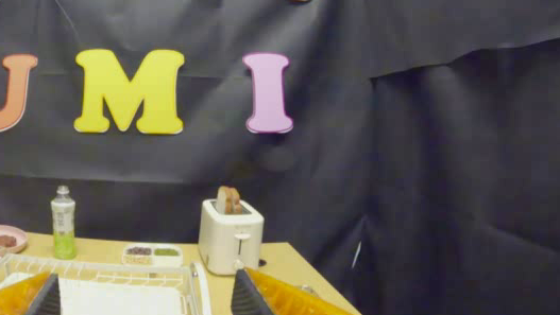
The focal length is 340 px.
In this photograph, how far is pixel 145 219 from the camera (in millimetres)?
1046

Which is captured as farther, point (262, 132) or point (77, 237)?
point (262, 132)

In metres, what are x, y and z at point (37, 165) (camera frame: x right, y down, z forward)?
(-0.760, 0.038, 0.893)

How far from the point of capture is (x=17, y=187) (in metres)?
0.865

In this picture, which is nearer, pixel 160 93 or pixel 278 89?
pixel 160 93

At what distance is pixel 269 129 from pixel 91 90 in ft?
2.040

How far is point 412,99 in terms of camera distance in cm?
108.4

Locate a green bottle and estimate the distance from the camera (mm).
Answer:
[63, 223], 711 mm

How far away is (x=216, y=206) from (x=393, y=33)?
0.923 meters

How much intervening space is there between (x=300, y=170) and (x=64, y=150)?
2.701 ft

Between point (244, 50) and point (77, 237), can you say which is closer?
point (77, 237)

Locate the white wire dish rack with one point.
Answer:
(193, 305)

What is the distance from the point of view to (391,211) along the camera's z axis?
3.860ft

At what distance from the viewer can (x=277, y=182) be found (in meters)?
1.229

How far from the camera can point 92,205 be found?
38.40 inches

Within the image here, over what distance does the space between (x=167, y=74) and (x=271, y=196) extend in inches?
23.75

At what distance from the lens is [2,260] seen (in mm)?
475

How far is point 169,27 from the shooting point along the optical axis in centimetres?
104.0

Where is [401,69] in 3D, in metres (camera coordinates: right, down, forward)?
(0.453, -0.332, 1.119)
